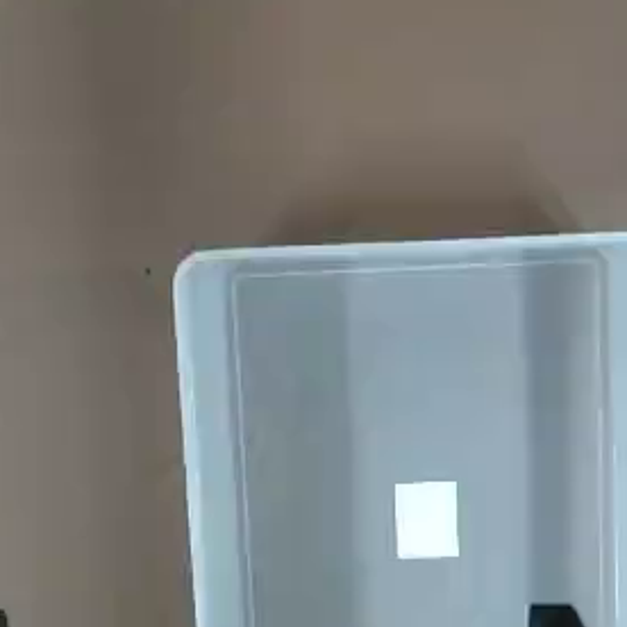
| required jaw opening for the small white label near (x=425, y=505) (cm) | 3.4 |
